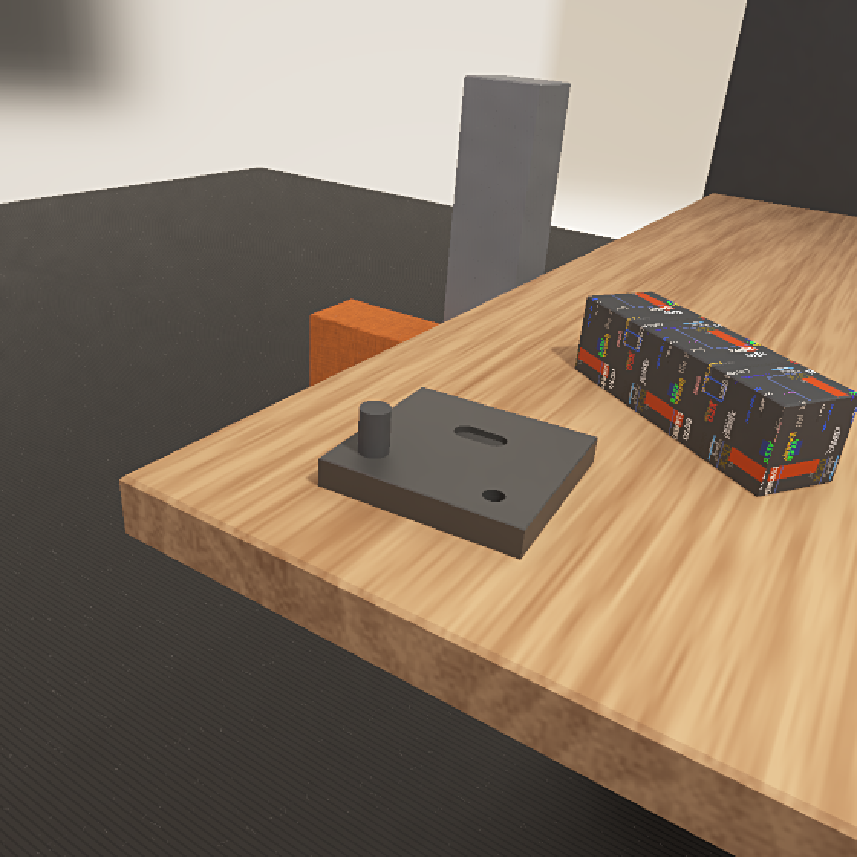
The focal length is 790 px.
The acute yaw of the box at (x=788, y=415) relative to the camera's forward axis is 26 deg.
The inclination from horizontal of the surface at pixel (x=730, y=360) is 0 deg.
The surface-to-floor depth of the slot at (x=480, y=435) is 0.3 cm.
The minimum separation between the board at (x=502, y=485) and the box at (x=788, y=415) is 5.2 cm.
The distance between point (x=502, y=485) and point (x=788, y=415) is 12.3 cm.
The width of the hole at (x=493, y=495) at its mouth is 0.9 cm.
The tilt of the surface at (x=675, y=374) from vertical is 0 deg.
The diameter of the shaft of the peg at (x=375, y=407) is 1.3 cm.
